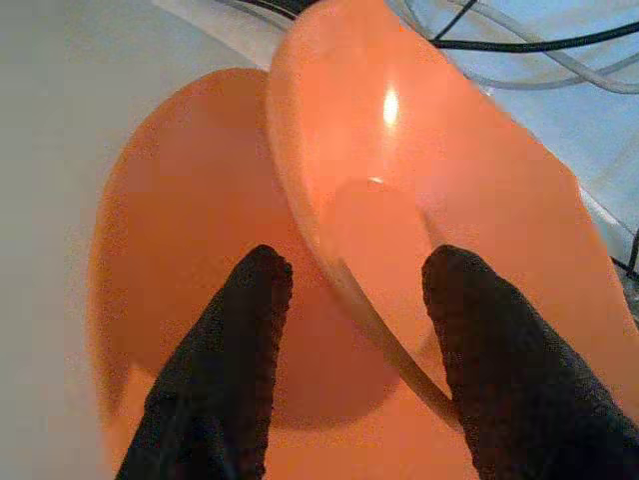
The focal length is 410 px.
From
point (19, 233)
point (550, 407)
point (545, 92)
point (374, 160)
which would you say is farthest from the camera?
point (545, 92)

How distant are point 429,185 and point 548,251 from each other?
6.9cm

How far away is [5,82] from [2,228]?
0.064 metres

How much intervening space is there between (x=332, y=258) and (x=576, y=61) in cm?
39.3

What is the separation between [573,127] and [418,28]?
0.623 feet

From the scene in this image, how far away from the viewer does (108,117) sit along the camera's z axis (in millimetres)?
161

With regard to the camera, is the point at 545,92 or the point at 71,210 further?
the point at 545,92

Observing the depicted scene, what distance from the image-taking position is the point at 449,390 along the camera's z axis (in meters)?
0.088

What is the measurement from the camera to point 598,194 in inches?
17.84

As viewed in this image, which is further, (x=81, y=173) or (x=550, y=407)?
(x=81, y=173)

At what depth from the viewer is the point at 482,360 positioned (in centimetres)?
7.1

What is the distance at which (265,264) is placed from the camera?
8.7 centimetres

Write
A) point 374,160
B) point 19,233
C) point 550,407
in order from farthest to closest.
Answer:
point 374,160
point 19,233
point 550,407

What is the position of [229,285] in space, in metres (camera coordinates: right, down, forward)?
(-0.018, 0.009, 0.079)

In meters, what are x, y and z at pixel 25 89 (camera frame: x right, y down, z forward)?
(-0.110, -0.056, 0.149)

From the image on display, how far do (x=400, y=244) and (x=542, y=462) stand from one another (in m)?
0.128

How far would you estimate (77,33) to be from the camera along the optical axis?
0.590ft

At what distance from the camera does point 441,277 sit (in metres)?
0.092

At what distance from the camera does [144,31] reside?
0.207 m

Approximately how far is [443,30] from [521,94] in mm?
103

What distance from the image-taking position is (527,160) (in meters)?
0.206

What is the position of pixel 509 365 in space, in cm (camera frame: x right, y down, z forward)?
(3.1, 2.0, 6.6)

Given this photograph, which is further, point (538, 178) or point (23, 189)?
point (538, 178)
